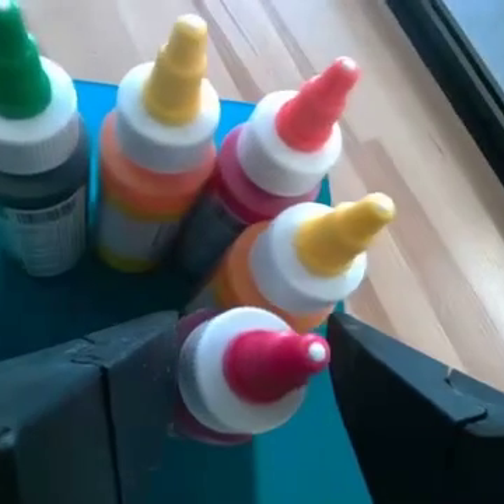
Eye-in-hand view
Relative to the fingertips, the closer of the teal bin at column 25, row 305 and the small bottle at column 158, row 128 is the small bottle.
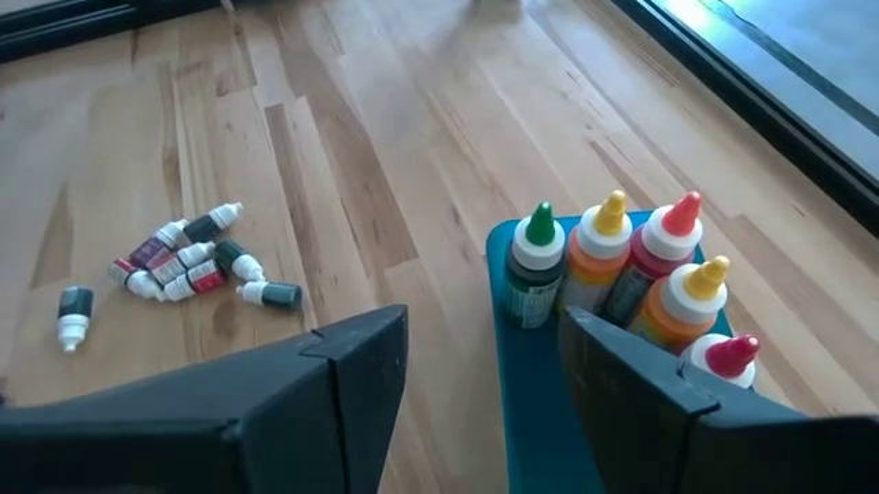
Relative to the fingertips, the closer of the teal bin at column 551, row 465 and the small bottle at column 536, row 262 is the small bottle.
